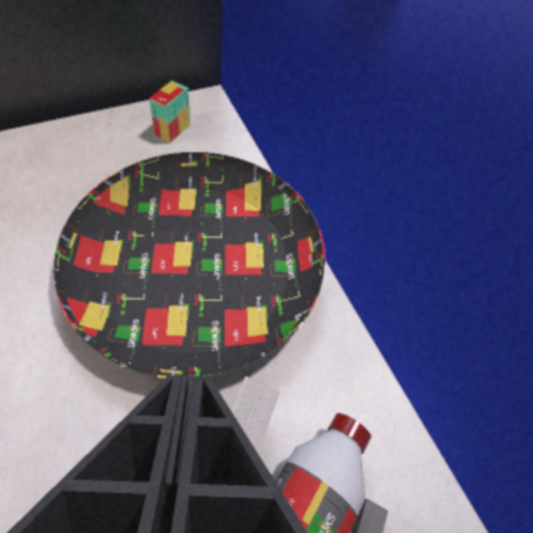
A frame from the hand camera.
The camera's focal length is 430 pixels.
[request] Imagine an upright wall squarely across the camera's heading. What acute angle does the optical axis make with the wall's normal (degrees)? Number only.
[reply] 58
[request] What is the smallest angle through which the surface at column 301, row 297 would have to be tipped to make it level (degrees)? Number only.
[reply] 42
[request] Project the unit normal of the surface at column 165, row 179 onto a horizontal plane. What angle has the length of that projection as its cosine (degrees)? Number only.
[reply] 53
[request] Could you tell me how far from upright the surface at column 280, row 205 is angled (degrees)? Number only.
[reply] 50
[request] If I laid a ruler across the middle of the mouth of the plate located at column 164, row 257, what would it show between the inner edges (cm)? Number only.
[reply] 26.0
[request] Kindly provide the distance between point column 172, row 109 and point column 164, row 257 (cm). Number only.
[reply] 19.2
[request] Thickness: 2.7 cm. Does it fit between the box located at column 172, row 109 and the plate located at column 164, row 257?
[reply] yes
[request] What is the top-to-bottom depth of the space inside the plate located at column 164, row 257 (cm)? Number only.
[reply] 2.9
